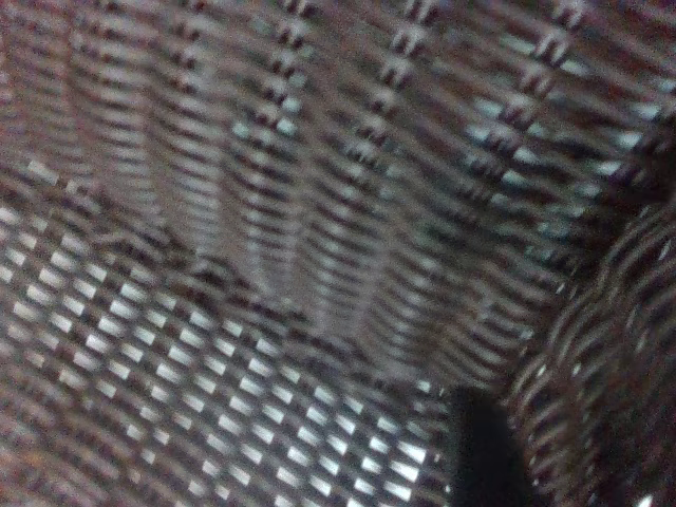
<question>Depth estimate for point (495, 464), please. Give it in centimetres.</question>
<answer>9.4</answer>
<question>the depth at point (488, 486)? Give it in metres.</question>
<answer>0.090</answer>
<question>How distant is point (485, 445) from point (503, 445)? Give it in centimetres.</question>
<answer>0.3</answer>
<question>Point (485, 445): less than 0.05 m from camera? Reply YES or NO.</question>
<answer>NO</answer>
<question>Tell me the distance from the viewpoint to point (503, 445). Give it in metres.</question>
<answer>0.100</answer>
